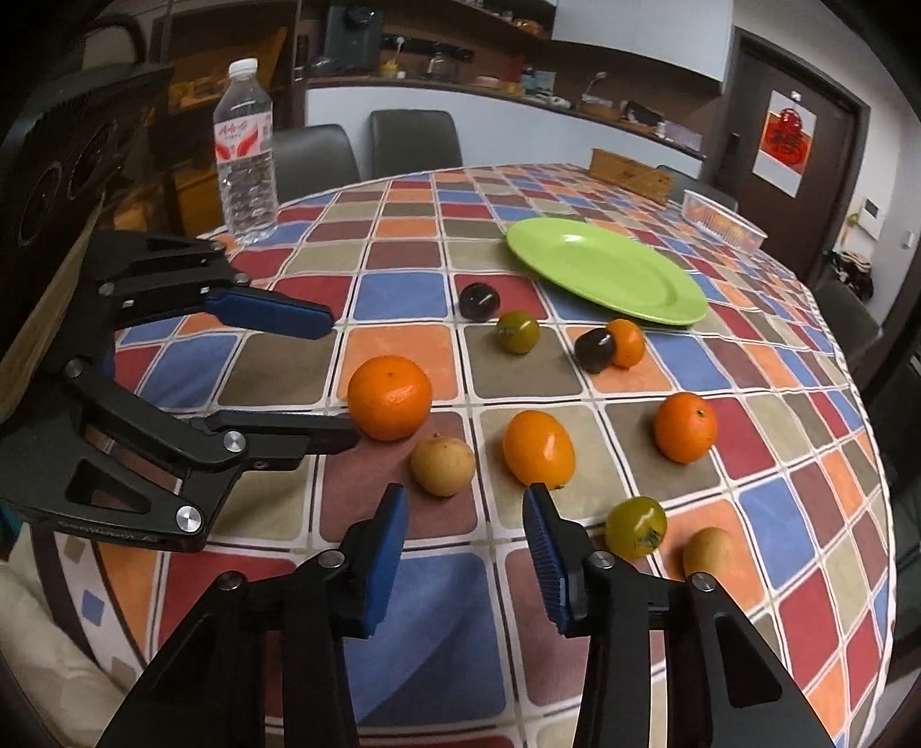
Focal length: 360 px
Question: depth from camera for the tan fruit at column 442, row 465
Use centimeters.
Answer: Maybe 13.7 centimeters.

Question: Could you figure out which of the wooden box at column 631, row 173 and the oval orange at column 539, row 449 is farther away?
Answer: Probably the wooden box.

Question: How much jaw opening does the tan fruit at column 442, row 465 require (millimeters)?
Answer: Maybe 27 millimeters.

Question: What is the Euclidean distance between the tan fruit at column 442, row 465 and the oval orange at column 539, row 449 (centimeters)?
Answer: About 4.0 centimeters, straight-line.

